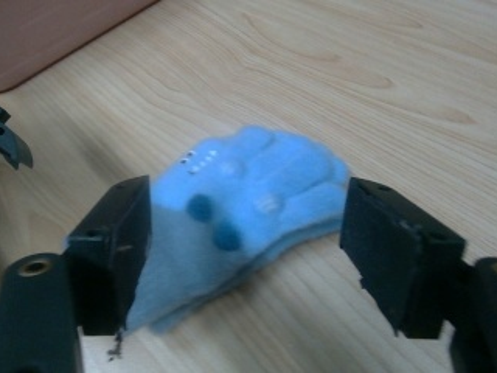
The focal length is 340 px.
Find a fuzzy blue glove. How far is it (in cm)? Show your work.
Position in the image: (247, 198)
Opposite edges: (184, 159), (251, 273)
Apparent span = √((251 - 184)² + (273 - 159)²) = 132 px
Actual span ≈ 7.1 cm
Distance from the camera = focal length × actual span / apparent span = 340 × 7.1 / 132 = 18.3 cm
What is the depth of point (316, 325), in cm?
15.0
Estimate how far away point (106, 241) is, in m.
0.07
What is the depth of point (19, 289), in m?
0.06
